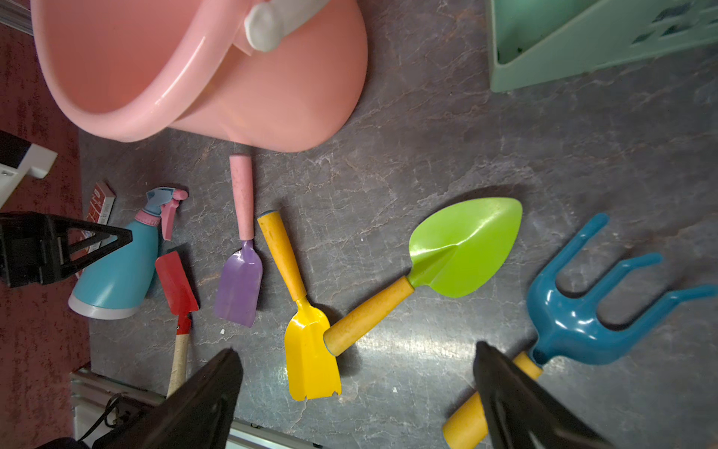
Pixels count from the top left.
Which is nearer to the camera, would you say: the surface at 55,231 or the surface at 551,301? Answer: The surface at 551,301 is the nearer one.
Please tell me the depth of the surface at 120,417 as seen from the camera. Answer: I'd say 453 millimeters.
Verify: the surface at 224,291 has smaller depth from the camera than the surface at 310,375. Answer: No.
What's the z-distance of the surface at 355,324 from the camera? Answer: Roughly 246 millimeters.
What's the range from the camera to the surface at 156,176? Answer: Depth: 429 millimeters.
